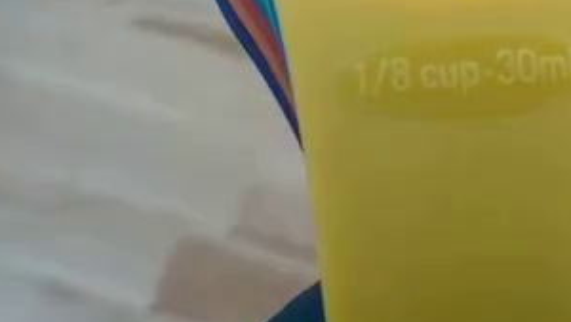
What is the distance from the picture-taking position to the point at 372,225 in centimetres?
6.0

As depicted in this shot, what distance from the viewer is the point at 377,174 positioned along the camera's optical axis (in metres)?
0.059

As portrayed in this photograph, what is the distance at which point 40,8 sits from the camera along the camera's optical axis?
14.25 inches

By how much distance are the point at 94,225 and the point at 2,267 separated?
44 millimetres

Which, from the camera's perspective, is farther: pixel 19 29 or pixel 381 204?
pixel 19 29

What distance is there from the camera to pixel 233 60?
0.336 metres

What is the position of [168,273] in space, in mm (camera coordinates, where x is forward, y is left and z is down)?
(303, 53, 53)

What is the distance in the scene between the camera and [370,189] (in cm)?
6.0

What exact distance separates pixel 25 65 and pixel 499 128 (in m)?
0.335

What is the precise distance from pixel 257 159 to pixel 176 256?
0.061 metres

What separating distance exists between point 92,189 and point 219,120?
69 millimetres

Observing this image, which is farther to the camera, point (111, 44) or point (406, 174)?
point (111, 44)

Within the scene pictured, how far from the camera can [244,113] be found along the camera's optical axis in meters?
0.325

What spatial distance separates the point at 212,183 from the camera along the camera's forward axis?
31.5cm

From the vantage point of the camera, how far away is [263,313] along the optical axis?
0.291 m

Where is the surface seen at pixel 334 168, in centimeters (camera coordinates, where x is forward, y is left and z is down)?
(6.1, -0.5, 0.1)

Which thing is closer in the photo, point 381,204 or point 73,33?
point 381,204

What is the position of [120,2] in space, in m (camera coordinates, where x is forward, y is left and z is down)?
(0.357, 0.086, -0.085)

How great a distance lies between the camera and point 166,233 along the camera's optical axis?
310 mm

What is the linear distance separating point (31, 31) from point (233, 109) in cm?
11.9
